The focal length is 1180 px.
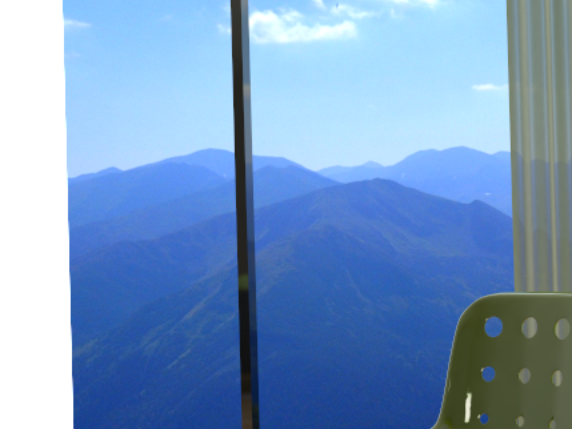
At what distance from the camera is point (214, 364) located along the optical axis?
35.7 ft

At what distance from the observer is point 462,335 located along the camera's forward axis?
264 cm

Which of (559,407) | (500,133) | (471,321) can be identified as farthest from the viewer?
(500,133)

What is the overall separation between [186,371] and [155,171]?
1829 millimetres

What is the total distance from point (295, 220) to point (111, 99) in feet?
6.43

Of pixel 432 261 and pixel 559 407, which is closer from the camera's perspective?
pixel 559 407

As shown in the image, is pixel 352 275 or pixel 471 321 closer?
pixel 471 321

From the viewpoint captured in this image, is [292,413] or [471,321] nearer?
[471,321]

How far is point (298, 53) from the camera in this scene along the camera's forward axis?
35.9 ft

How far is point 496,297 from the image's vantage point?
263cm

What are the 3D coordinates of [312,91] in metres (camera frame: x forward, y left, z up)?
(10.92, -0.25, 1.13)

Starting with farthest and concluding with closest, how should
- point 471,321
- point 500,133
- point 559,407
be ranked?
point 500,133, point 471,321, point 559,407

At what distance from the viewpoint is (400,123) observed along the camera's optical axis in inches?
425

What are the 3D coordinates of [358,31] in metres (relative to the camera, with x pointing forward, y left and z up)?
(10.88, -0.66, 1.68)

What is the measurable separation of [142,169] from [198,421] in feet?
7.66

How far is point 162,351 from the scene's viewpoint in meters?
10.8

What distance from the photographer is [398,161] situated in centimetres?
1079

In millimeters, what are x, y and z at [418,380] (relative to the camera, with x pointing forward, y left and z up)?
(10718, -1203, -1517)

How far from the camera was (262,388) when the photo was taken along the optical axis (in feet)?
35.7

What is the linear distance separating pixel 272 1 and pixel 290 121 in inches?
43.9

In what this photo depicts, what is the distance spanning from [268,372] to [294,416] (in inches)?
18.3

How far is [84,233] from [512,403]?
8.44 meters

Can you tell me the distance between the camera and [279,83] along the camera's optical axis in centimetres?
1095
